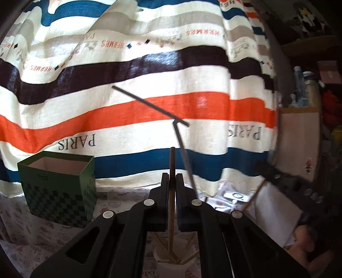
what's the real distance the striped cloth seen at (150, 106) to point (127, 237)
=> 31.5 centimeters
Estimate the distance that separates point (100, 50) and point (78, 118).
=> 17.8 centimeters
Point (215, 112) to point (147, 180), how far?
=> 26.1 centimeters
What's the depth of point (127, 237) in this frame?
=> 5.0 centimeters
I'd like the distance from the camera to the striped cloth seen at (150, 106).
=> 33.1 centimeters
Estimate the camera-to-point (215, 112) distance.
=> 27.3 centimeters
